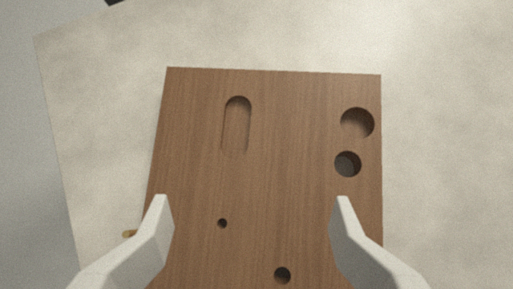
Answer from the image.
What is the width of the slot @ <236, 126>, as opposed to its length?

1in

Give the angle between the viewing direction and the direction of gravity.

14°

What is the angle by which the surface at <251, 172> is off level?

0°

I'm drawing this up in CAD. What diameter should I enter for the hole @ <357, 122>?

1in

